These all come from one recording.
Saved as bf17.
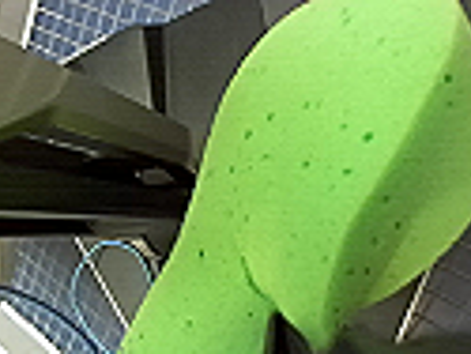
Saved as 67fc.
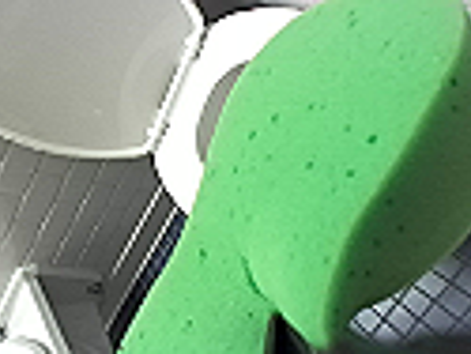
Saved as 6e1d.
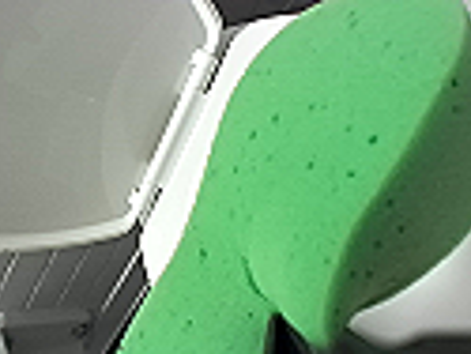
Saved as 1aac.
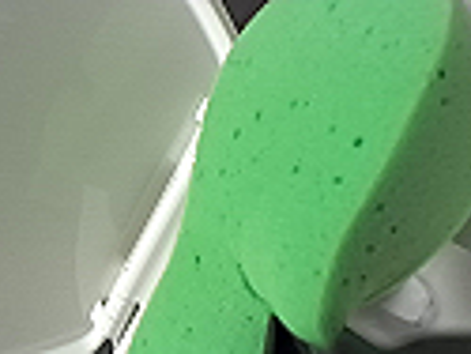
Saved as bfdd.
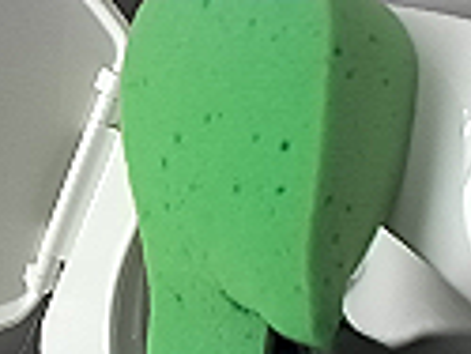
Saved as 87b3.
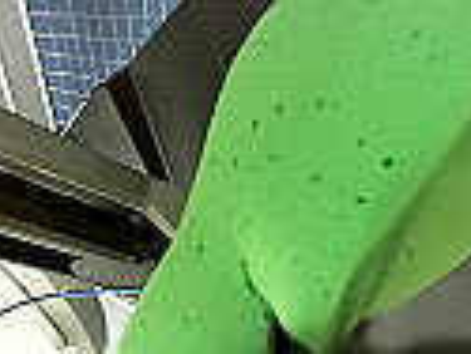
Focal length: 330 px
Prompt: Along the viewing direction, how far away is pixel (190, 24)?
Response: Pixel (190, 24) sits about 39.1 cm away.

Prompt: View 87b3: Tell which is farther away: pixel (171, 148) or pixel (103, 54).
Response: Looks like pixel (103, 54).

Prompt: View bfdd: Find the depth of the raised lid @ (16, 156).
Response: The camera is 26.4 cm from the raised lid @ (16, 156).

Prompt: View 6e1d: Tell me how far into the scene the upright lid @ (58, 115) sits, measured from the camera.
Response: 33.6 cm or so.

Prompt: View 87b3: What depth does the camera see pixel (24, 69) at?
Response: Close to 99.4 cm.

